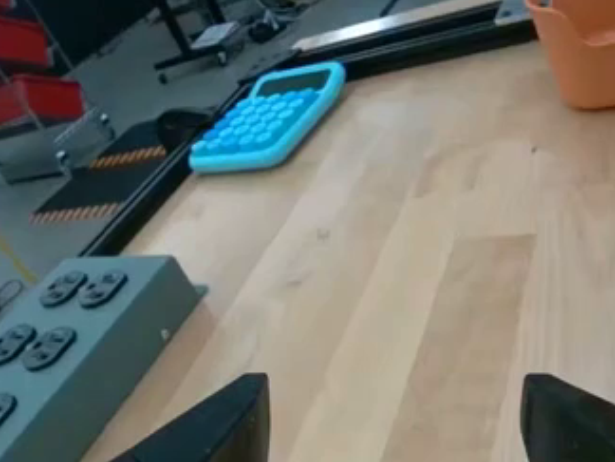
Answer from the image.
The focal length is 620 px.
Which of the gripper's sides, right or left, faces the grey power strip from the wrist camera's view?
left
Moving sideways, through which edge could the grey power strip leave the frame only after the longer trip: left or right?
right
